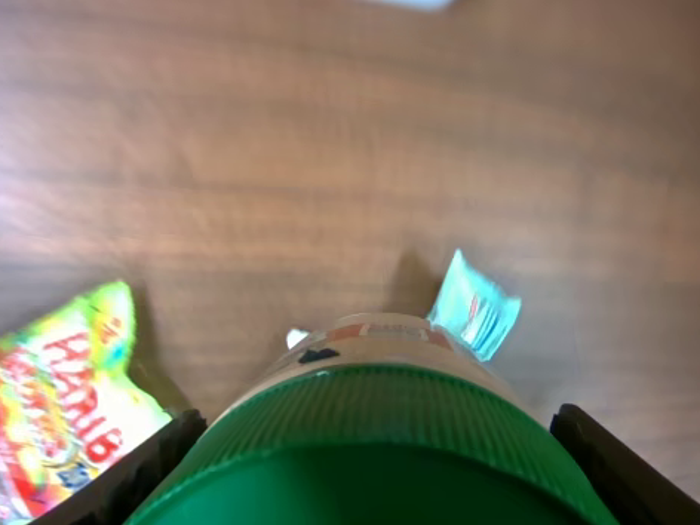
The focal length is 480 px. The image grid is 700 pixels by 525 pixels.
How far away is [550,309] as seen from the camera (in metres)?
0.41

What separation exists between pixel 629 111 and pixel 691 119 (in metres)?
0.08

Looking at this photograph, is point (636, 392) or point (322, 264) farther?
point (636, 392)

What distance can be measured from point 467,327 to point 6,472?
0.29 metres

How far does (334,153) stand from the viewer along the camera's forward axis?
0.35 meters

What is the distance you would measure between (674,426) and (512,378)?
19.9cm

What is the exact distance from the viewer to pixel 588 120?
0.42 metres

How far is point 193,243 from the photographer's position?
329mm

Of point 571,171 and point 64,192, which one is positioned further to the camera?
point 571,171

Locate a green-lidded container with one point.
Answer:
[381, 427]

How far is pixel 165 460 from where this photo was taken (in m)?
0.07

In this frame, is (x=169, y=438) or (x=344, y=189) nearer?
(x=169, y=438)

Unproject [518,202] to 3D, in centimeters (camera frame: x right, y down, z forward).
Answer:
(14.2, -5.1, 39.7)

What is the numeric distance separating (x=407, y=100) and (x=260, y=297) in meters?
0.18

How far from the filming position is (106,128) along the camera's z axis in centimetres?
31.5

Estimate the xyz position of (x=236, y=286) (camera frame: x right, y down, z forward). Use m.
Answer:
(-0.077, 0.017, 0.337)

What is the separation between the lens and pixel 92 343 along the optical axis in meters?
0.29

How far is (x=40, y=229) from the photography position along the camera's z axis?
306 mm
